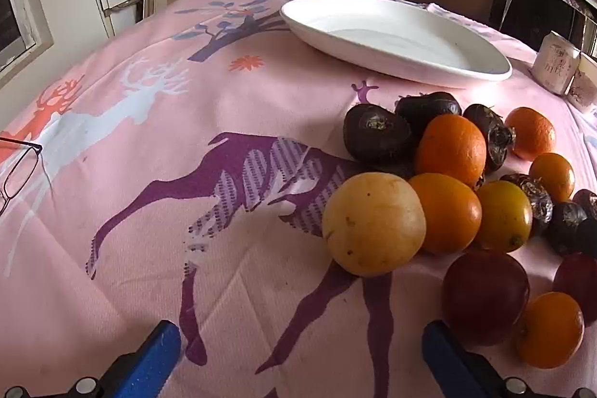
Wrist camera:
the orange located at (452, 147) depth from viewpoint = 12.5 centimetres.
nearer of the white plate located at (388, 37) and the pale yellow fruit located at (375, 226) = The pale yellow fruit.
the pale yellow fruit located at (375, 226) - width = 4.0 centimetres.
